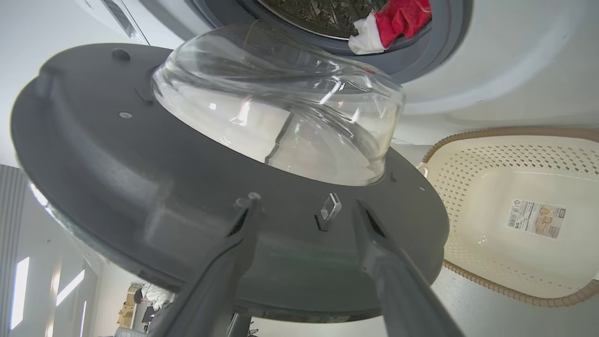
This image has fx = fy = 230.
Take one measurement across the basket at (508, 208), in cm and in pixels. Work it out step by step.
Physical span ≈ 23.5 cm
Edges: (508, 128), (508, 295)
Apparent span = 295 − 128 = 167 px
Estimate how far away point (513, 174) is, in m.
0.42
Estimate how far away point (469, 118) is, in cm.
35.5
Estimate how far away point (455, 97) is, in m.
0.32
